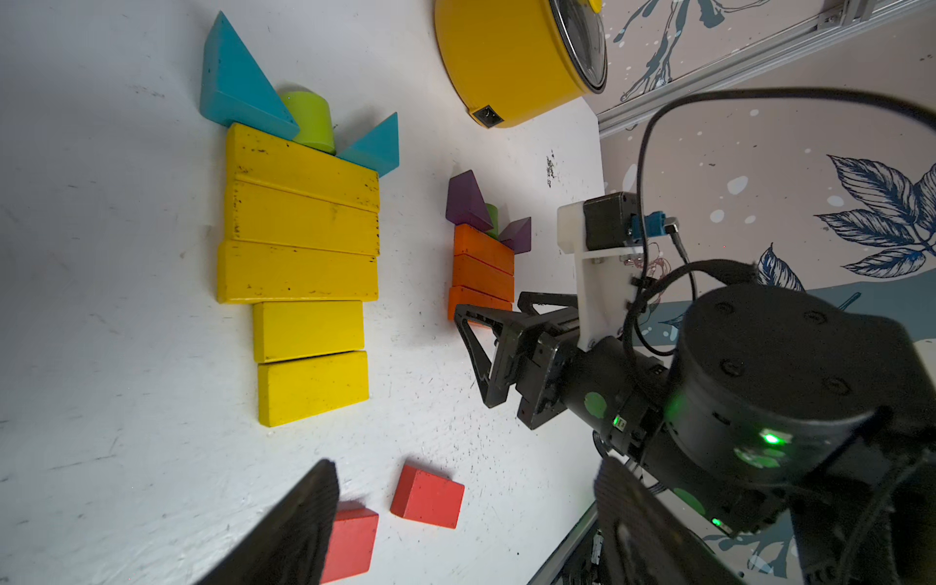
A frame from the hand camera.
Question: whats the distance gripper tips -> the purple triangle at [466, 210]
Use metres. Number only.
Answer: 0.236

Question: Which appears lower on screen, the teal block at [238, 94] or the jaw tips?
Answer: the jaw tips

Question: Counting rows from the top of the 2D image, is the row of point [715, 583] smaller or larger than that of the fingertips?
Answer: larger

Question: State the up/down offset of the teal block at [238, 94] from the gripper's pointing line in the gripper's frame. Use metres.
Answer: 0.094 up

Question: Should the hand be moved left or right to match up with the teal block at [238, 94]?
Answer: left

